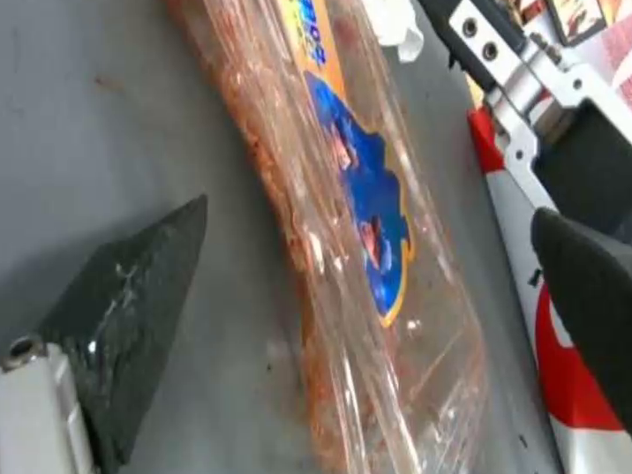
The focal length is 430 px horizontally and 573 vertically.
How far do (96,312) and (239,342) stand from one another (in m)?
0.055

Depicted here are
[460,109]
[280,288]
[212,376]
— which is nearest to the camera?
[212,376]

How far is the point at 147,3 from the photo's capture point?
14.5cm

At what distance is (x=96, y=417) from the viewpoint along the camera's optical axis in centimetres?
7.7

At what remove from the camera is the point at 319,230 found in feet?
0.422

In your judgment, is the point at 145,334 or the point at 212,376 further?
the point at 212,376

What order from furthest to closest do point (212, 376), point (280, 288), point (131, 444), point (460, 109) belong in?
point (460, 109) > point (280, 288) > point (212, 376) > point (131, 444)

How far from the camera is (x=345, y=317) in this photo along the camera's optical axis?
0.130 m

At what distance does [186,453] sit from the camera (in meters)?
0.110

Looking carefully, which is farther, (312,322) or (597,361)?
(312,322)

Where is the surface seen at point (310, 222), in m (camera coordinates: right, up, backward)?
(-0.001, 0.003, -0.127)

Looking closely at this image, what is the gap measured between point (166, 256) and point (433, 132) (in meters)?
0.273

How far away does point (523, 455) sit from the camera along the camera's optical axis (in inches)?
10.62

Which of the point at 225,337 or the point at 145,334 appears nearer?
the point at 145,334

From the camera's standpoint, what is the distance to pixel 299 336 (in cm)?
15.2

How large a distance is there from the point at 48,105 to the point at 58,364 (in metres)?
0.060

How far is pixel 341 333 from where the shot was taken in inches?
5.06

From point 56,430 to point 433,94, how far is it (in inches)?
13.90

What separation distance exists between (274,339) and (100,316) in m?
0.069

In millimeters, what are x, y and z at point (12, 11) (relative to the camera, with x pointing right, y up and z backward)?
(-77, 43, -111)

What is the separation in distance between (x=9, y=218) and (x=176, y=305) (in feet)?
0.126

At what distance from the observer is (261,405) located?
5.16 inches

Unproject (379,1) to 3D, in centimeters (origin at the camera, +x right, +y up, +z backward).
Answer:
(4.1, 11.2, -26.7)
